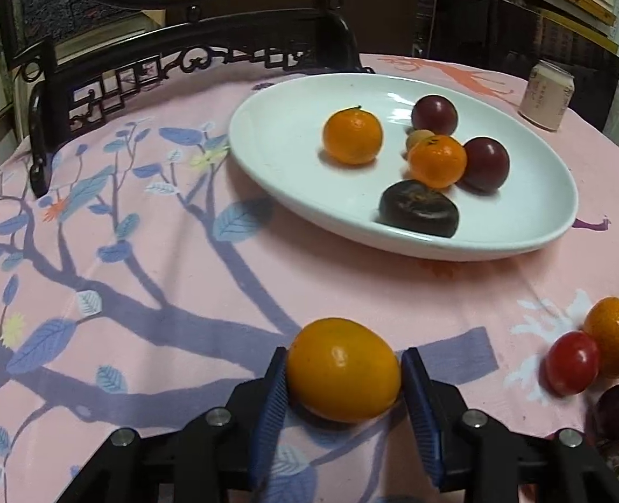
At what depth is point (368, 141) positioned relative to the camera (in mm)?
204

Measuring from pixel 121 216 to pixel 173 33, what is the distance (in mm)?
217

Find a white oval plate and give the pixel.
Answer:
[290,181]

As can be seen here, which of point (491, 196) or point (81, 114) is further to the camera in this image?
point (81, 114)

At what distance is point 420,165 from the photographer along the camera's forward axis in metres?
0.194

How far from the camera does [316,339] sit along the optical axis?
0.103 metres

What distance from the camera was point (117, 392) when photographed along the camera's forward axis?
0.118 m

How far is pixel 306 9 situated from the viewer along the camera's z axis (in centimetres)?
32.7

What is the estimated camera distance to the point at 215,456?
6.3cm

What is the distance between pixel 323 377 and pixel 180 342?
0.074 meters

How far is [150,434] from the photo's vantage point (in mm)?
106

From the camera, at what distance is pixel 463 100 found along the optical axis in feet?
0.930

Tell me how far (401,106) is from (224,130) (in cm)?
17.0

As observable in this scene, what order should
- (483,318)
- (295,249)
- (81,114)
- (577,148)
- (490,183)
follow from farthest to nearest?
(577,148) > (81,114) > (490,183) > (295,249) > (483,318)

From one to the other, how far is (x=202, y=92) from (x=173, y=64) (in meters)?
0.054

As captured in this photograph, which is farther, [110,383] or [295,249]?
[295,249]

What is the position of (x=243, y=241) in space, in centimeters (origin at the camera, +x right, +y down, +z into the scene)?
(-3.6, -0.6, 17.6)

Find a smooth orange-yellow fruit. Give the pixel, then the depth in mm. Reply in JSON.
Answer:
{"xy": [343, 369], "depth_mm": 95}

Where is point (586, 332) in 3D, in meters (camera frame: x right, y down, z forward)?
(0.141, 0.040, 0.121)
